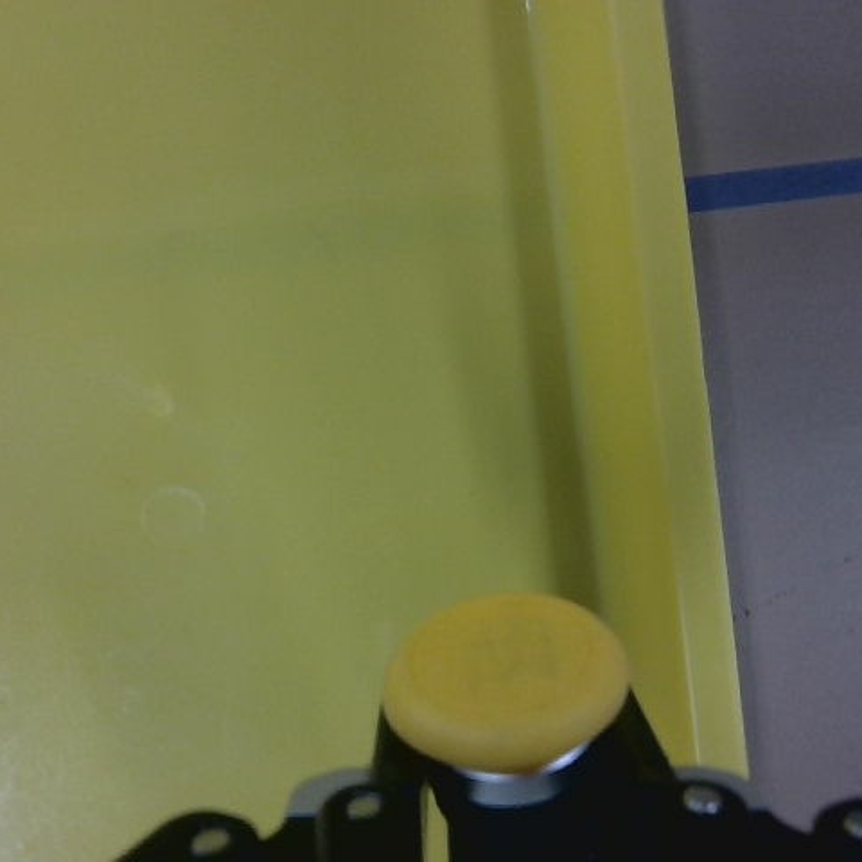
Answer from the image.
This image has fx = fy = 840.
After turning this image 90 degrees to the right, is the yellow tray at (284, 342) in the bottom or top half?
Top.

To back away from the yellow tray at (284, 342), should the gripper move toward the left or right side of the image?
Right.

